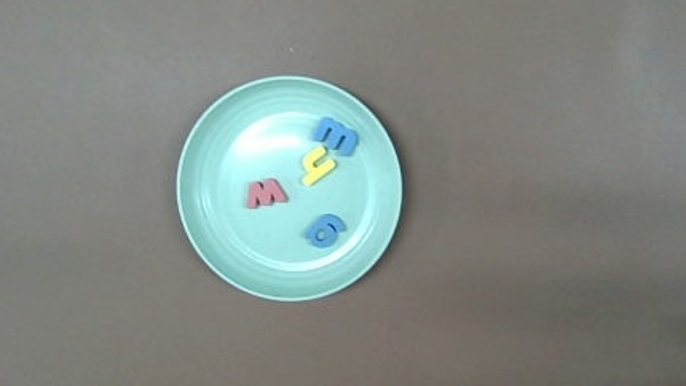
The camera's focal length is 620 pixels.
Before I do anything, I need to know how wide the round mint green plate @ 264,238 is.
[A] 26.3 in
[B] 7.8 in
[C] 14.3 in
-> [B]
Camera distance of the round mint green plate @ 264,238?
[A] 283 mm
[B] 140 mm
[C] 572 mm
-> [C]
